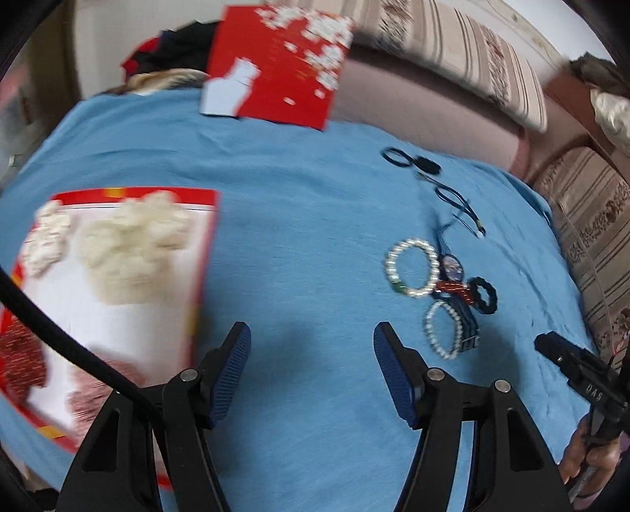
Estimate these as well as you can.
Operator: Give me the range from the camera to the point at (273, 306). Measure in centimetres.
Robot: 20.4 cm
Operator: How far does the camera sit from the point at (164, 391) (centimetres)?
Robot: 6.3 cm
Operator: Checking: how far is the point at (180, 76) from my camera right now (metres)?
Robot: 0.370 m
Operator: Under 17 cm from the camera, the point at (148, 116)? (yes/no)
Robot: no
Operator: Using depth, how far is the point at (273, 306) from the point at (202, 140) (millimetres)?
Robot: 287 mm
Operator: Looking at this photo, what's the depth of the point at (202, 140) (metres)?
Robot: 0.312 m
